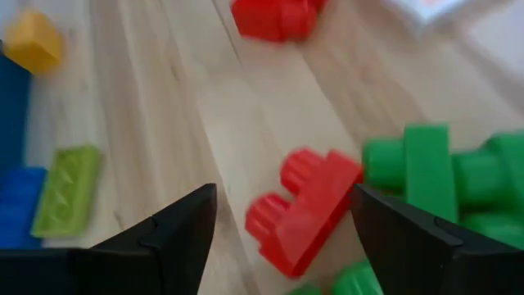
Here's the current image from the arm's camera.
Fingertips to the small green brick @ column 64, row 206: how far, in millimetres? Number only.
167
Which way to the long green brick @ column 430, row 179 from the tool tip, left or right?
right
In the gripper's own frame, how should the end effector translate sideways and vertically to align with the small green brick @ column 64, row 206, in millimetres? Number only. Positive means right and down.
-149, 44
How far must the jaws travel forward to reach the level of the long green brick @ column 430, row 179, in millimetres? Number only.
13
